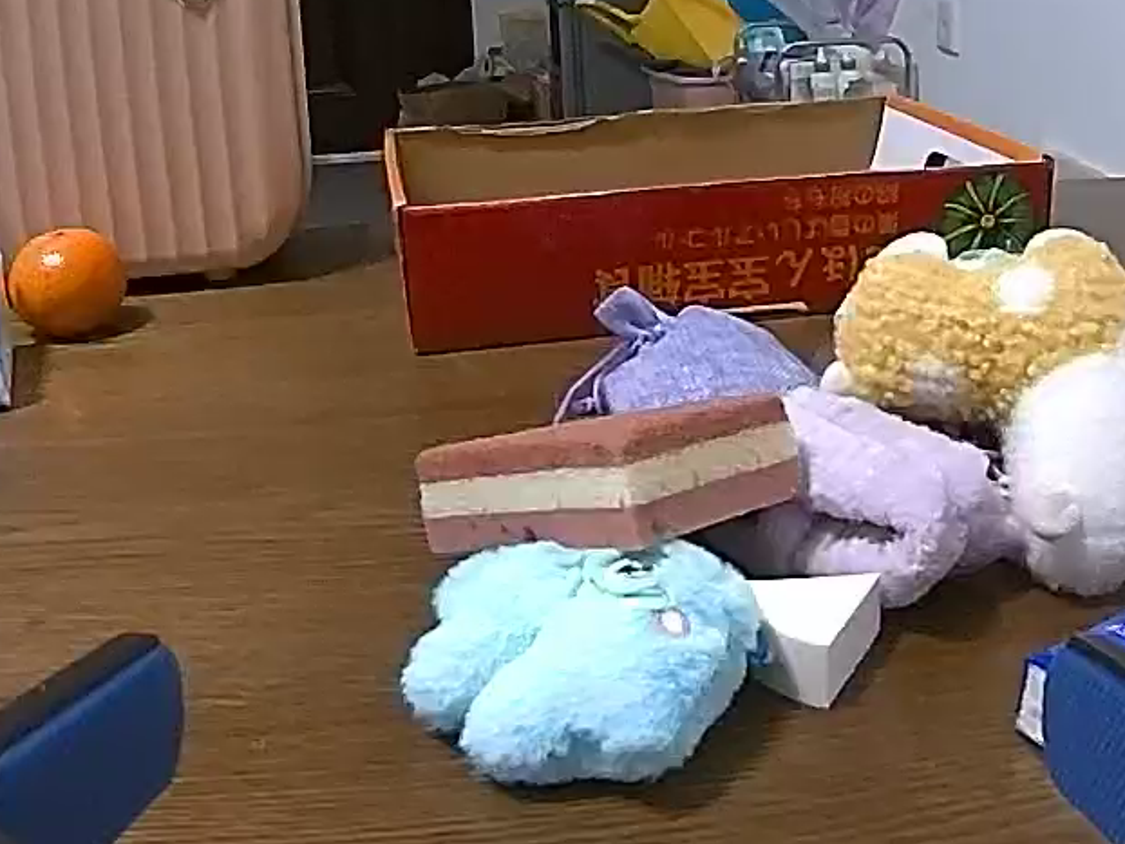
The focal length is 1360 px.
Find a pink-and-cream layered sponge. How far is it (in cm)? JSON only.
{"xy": [605, 488], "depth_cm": 35.1}
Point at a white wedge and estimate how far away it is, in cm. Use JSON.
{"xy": [823, 635], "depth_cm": 33.9}
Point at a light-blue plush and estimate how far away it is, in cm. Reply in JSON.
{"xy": [570, 658], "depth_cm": 31.4}
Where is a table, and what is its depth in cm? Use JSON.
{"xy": [192, 497], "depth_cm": 47.8}
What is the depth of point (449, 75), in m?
4.872
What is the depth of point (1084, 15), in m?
1.642
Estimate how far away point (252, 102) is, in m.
0.715
